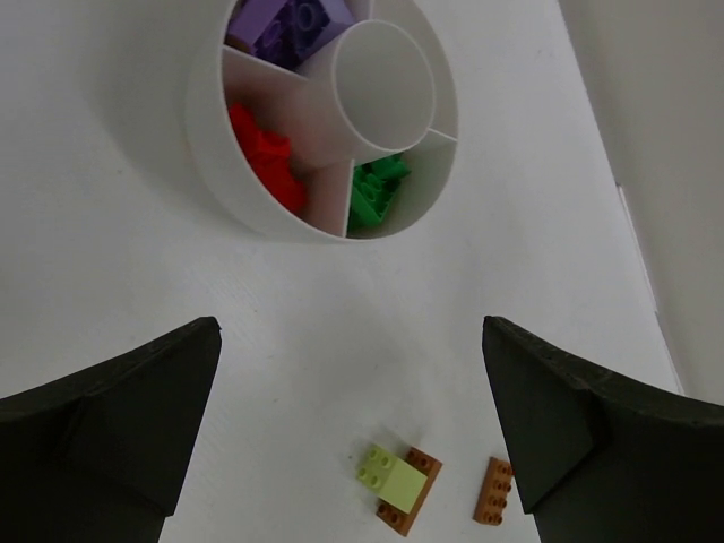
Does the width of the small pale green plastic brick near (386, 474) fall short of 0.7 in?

no

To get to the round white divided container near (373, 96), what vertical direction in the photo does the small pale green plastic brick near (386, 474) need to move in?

up

